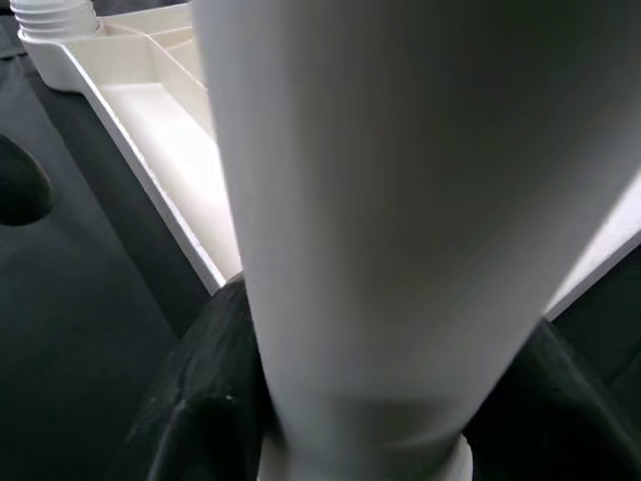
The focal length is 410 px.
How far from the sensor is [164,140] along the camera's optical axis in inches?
10.59

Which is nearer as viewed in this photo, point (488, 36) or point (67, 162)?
point (488, 36)

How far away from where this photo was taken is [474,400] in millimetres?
61

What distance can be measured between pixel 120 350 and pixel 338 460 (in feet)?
0.453

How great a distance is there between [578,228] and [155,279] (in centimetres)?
18.5

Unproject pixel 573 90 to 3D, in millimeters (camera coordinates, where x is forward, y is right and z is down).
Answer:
(41, 26, -15)

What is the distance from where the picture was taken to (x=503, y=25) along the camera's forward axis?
0.038 metres

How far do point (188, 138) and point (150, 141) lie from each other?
2.5cm

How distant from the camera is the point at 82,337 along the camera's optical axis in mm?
171

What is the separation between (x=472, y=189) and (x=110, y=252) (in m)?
0.205

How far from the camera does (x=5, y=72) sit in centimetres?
35.6

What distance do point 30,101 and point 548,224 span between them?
389 mm

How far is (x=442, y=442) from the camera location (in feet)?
0.203

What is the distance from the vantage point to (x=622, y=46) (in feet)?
0.128

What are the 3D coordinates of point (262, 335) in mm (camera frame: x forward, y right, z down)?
(60, -9, 15)

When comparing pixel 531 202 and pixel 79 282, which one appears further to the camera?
pixel 79 282

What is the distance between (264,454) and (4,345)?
0.153 m

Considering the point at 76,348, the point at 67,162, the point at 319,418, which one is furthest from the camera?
the point at 67,162

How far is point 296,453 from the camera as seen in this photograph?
0.065m

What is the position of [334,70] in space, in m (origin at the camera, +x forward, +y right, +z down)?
(0.043, 0.001, -0.018)

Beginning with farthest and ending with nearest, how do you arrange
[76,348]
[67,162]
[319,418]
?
1. [67,162]
2. [76,348]
3. [319,418]

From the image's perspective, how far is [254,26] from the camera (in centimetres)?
4.4

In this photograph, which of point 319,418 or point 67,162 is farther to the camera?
point 67,162
